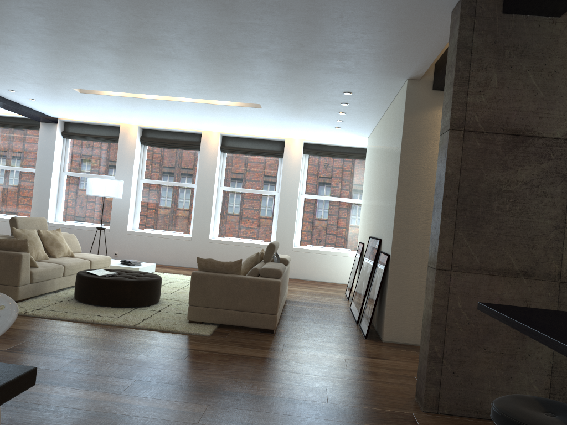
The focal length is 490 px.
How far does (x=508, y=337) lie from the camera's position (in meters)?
3.47

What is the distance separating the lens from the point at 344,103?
6.99m

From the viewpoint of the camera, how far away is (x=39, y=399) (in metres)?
3.08

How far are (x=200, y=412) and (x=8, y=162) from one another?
10447mm

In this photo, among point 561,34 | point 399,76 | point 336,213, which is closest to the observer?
point 561,34

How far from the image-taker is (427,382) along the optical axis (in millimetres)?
3503

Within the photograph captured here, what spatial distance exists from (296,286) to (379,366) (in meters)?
4.87

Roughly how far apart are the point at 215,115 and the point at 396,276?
15.7 ft

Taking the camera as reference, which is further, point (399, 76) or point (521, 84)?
point (399, 76)

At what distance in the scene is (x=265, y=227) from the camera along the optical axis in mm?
11003

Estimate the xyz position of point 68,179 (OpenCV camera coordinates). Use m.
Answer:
(-4.93, -0.77, 11.29)

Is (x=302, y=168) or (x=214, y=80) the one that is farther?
(x=302, y=168)

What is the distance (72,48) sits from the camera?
5674 millimetres

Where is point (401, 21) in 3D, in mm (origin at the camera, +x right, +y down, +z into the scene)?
(977, -1582, 4060)

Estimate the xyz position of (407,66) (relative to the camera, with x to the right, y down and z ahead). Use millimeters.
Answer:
(1303, -1535, 5147)

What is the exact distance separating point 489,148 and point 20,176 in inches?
429

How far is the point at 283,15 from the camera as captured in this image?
13.7 ft

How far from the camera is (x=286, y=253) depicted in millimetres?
10627

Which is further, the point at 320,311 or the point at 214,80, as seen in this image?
the point at 320,311

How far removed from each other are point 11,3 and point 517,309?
4.83m

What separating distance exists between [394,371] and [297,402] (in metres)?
1.34

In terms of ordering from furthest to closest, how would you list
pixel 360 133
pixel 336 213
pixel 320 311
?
pixel 336 213 → pixel 360 133 → pixel 320 311

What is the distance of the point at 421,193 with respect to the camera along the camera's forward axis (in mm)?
5552
